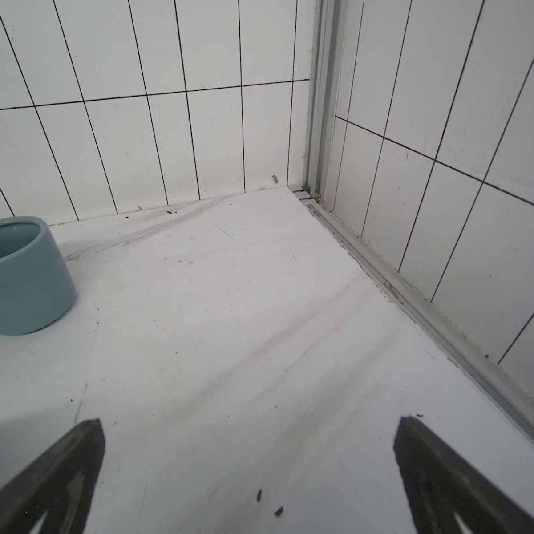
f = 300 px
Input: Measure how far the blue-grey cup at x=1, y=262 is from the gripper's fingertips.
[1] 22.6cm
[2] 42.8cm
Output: 1
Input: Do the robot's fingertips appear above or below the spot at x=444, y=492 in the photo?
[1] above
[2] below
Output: 1
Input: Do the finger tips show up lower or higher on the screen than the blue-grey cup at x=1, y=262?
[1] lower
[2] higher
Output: 1
